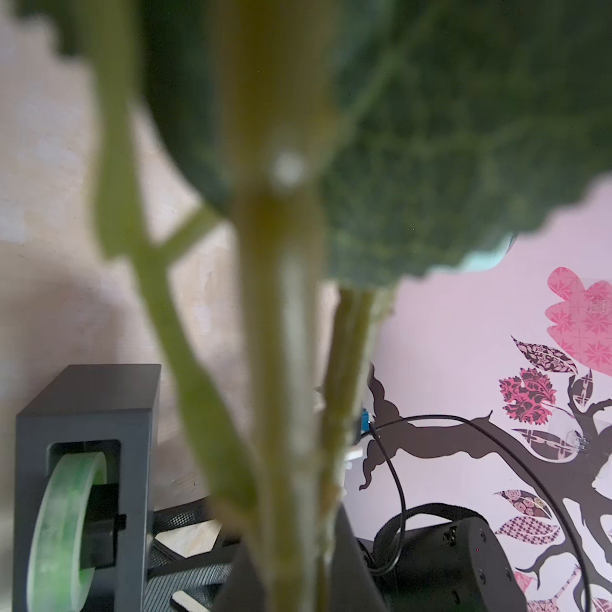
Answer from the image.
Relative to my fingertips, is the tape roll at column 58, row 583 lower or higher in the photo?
Lower.
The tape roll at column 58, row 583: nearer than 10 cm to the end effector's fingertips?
Yes.
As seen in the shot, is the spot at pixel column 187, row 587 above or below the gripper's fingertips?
Below.
